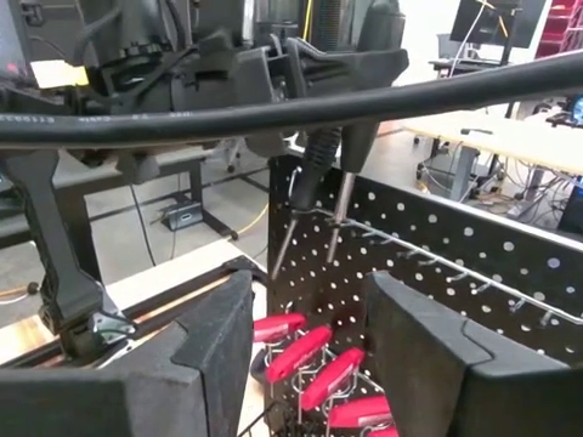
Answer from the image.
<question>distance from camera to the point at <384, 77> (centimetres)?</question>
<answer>26</answer>
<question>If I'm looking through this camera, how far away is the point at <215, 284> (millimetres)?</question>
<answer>857</answer>
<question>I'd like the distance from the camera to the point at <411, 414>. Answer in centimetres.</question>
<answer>8</answer>
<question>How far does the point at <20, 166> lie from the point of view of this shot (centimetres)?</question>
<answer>48</answer>
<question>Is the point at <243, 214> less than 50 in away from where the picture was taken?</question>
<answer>no</answer>
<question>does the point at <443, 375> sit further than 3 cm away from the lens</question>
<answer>yes</answer>
